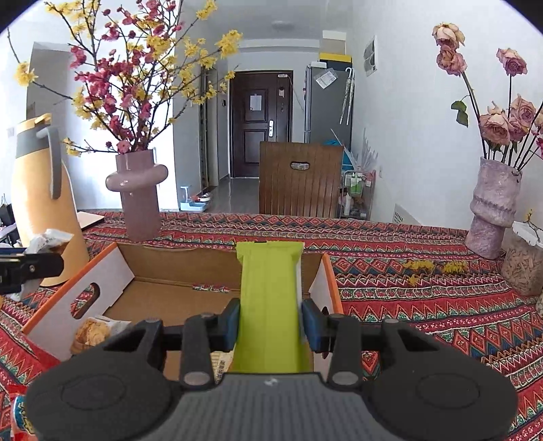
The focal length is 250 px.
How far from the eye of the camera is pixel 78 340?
0.22 metres

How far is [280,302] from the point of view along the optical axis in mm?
131

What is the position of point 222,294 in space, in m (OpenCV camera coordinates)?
(-0.072, 0.072, 0.355)

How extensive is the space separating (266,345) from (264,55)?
15.546ft

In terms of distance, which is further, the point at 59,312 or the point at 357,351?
the point at 59,312

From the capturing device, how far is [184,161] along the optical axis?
2863 mm

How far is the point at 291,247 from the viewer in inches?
6.55

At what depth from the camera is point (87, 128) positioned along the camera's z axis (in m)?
2.37

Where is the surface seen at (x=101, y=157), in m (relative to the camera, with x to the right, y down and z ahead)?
(-2.177, -1.118, 2.549)

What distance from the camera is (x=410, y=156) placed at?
47.54 inches

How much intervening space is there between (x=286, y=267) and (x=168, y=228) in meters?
0.50

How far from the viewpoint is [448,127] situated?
2.590 ft

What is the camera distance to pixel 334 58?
7.870 ft

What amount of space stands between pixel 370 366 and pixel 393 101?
172.1 centimetres

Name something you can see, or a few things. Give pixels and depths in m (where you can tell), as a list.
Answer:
- box (169, 295): 0.348 m
- wooden chair (300, 179): 1.139 m
- patterned tablecloth (407, 305): 0.330 m
- purple vase (491, 207)
- lime-green snack packet (269, 299): 0.133 m
- jar (524, 261)

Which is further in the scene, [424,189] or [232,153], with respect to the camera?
[232,153]

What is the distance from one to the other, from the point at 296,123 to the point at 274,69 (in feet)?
3.63

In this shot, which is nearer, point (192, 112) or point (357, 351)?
point (357, 351)
